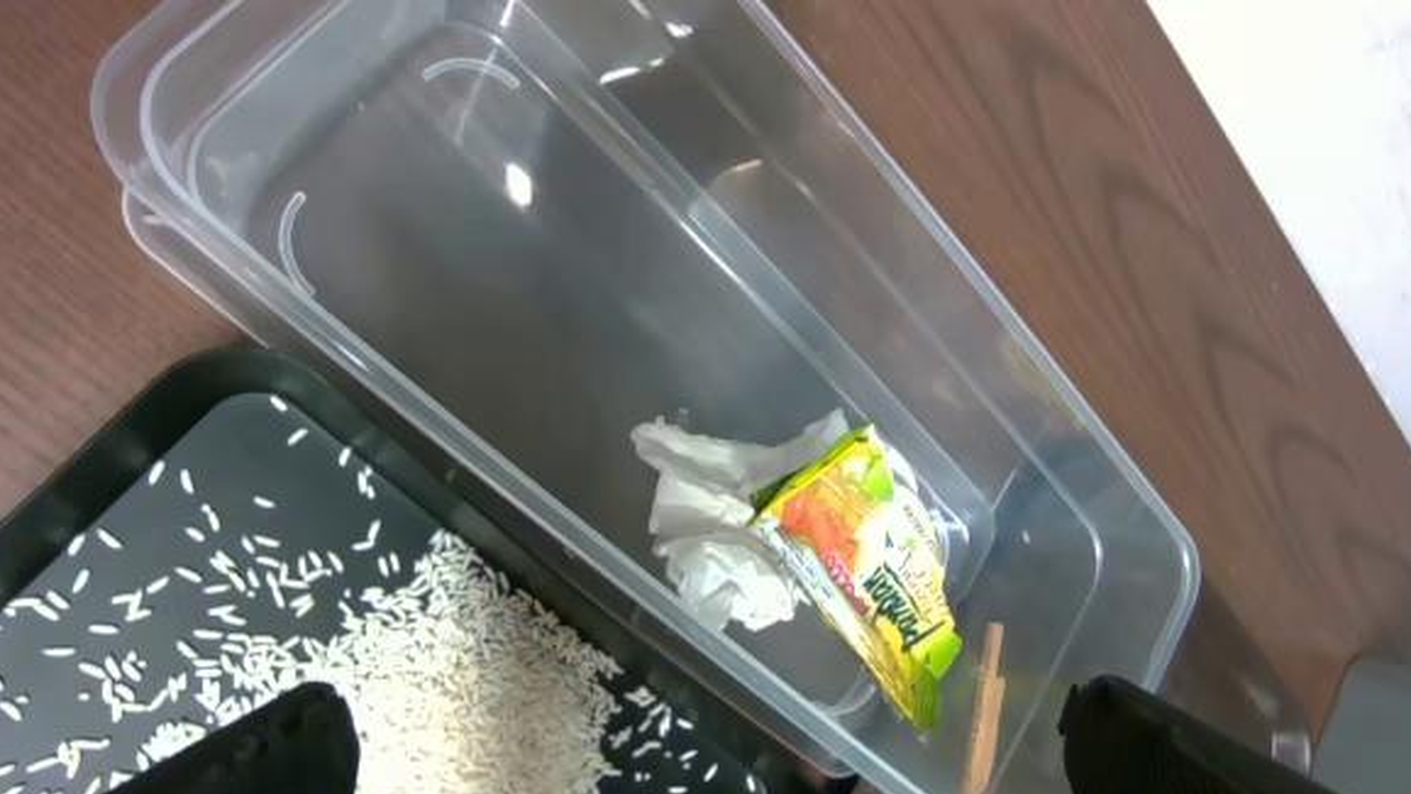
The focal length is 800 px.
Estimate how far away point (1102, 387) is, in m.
0.41
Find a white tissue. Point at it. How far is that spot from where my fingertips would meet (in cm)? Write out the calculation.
Where the fingertips would meet: pixel (696, 722), depth ≈ 9.5 cm
White tissue: pixel (733, 585), depth ≈ 26.4 cm
Ahead = object depth - fingertip depth = 26.4 - 9.5 = 16.9 cm
Right of the fingertips ≈ 1.1 cm
Down from the fingertips ≈ 1.4 cm
Distance = sqrt(ahead^2 + right^2 + down^2) = sqrt(16.9^2 + 1.1^2 + 1.4^2) = 17.0 cm
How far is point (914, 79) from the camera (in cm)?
35.6
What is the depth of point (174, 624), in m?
0.23
